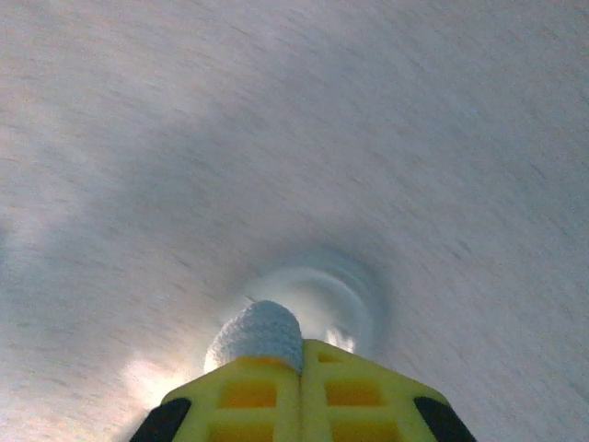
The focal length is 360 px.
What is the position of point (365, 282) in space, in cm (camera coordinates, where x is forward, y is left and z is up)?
(24.5, -4.8, -3.9)

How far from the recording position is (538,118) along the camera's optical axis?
0.796 feet

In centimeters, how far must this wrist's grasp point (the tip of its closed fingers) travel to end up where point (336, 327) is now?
15.4

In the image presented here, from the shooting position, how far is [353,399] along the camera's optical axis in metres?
0.07

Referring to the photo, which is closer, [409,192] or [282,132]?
[409,192]

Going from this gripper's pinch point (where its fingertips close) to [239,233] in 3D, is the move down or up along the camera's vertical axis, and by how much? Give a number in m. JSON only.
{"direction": "up", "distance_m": 0.028}

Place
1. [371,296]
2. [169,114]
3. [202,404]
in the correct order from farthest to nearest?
1. [169,114]
2. [371,296]
3. [202,404]

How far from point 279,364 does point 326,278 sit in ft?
0.58

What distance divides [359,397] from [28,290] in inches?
12.26

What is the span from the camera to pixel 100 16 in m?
0.31

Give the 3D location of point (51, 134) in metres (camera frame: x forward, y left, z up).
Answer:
(0.303, 0.208, 0.076)

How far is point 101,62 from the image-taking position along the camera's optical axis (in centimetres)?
30.5

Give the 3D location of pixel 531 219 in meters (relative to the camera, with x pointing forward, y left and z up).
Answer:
(0.234, -0.155, 0.003)

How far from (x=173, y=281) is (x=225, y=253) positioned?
4.5 centimetres

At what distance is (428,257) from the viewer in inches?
9.50

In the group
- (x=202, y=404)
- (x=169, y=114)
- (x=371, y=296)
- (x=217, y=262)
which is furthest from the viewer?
(x=169, y=114)

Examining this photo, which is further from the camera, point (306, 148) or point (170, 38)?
point (170, 38)

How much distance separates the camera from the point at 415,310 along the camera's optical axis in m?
0.24

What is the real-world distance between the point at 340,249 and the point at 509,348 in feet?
0.41

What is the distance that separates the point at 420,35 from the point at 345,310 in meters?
0.21

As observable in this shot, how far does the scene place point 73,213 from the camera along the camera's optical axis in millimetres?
289

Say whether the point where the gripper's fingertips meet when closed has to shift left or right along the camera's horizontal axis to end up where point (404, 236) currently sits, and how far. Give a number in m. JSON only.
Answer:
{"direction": "right", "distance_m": 0.073}

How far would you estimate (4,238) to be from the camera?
0.970 ft

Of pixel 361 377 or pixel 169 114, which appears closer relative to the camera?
pixel 361 377

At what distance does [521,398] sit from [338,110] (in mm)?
225

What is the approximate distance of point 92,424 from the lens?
0.858 feet

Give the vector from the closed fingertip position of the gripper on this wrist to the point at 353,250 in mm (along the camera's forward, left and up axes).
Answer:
(157, -39, 17)
